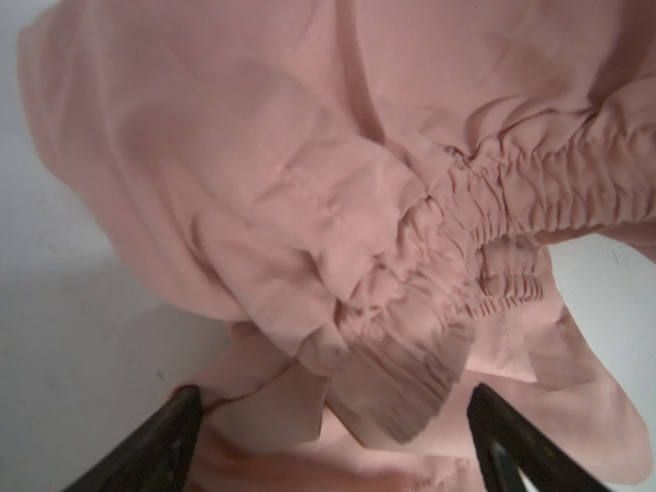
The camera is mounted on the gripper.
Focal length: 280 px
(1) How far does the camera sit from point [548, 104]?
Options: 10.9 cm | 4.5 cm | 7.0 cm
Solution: 10.9 cm
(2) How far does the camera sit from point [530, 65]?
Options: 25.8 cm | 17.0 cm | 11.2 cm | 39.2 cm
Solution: 11.2 cm
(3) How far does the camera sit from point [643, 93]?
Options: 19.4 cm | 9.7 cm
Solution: 9.7 cm
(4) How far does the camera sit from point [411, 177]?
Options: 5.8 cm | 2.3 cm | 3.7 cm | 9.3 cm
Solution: 9.3 cm
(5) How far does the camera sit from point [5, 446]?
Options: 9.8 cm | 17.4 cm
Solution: 9.8 cm
